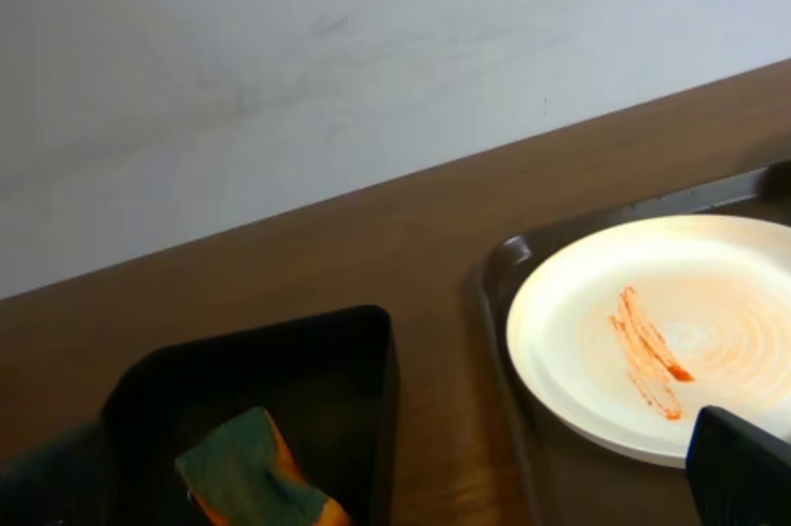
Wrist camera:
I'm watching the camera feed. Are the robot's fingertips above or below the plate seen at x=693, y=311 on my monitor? In the image, the robot's fingertips are below the plate seen at x=693, y=311.
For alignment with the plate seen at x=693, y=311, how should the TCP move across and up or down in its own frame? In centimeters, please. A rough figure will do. The gripper should go 16 centimeters to the right and 11 centimeters down.
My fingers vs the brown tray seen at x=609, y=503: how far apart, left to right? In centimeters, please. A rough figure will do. About 9 centimeters to the right.
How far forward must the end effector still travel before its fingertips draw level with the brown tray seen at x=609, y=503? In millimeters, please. Roughly 105 millimeters.
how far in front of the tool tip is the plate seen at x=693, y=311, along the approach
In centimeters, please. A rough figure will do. About 21 centimeters along the axis.
